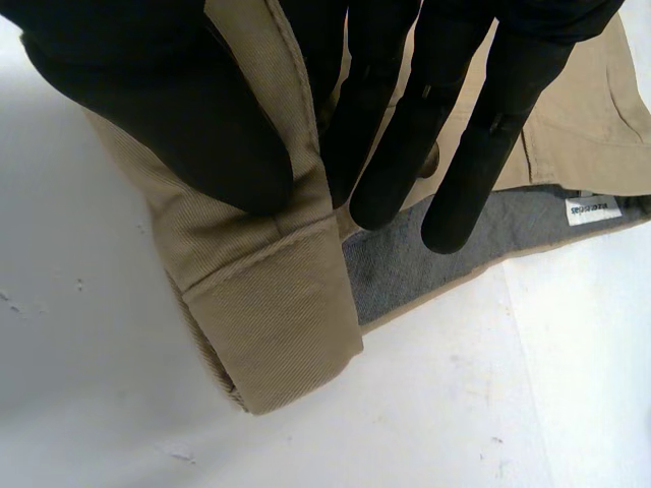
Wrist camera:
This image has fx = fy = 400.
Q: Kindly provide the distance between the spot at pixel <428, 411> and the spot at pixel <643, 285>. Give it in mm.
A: They're about 233 mm apart.
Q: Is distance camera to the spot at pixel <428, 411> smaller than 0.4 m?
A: Yes.
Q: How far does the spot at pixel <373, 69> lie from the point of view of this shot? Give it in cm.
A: Roughly 12.9 cm from the viewpoint.
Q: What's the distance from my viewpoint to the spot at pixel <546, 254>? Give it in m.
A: Close to 0.231 m.
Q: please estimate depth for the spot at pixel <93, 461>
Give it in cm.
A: Depth: 10.2 cm.
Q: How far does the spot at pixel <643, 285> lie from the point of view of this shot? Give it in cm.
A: Roughly 29.1 cm.
